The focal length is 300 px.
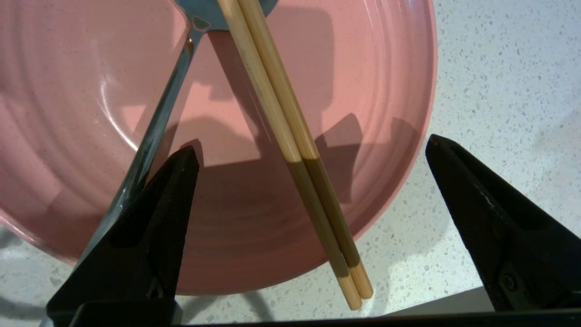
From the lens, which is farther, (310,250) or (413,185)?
(413,185)

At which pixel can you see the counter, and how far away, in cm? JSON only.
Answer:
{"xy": [499, 67], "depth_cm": 21.2}

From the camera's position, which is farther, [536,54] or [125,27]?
[536,54]

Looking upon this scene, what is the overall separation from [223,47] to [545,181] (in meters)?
0.281

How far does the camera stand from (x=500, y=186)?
0.305ft

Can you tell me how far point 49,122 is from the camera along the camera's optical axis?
115 millimetres

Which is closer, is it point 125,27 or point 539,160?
point 125,27

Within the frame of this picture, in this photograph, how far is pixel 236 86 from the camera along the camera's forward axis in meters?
0.146

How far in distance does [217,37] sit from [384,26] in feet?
0.306

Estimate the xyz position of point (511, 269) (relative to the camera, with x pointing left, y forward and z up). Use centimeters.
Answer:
(-6.2, 8.1, -2.8)

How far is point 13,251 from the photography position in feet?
0.411

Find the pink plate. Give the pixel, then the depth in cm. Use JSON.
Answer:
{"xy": [81, 113], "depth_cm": 12.0}

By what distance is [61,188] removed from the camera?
0.113 m

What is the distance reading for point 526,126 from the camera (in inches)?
9.04

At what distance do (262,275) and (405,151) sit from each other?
0.310 feet

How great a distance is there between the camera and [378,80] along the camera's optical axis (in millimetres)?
166

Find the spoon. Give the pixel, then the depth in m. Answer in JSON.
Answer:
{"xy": [159, 123], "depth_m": 0.130}

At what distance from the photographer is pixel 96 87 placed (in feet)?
0.401

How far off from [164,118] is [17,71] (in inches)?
2.06

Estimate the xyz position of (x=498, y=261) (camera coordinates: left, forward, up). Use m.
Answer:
(-0.063, 0.086, -0.028)
